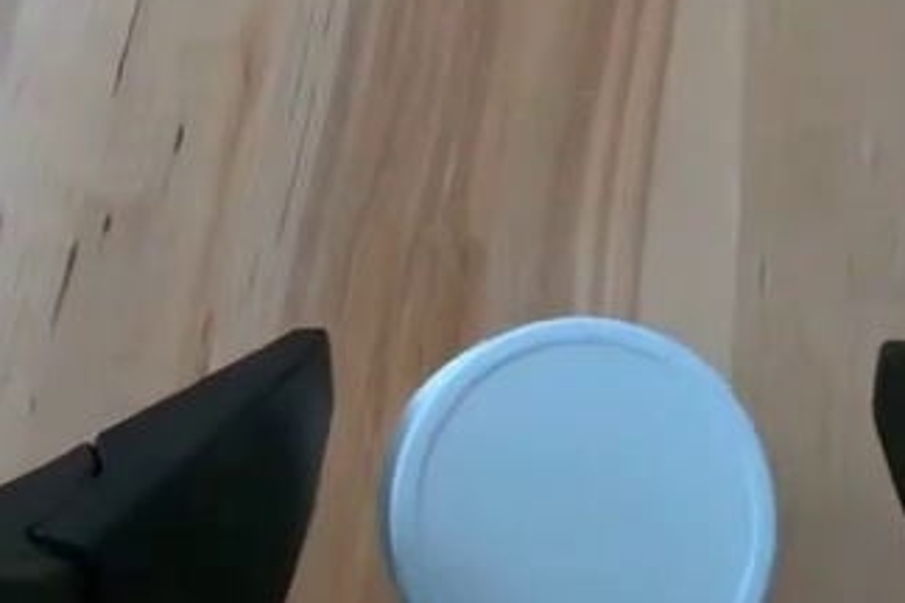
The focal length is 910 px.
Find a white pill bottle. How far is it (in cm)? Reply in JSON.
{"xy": [585, 517], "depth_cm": 8.0}
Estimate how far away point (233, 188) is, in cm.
15.7
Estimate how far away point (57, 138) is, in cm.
15.6
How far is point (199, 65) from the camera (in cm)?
16.3
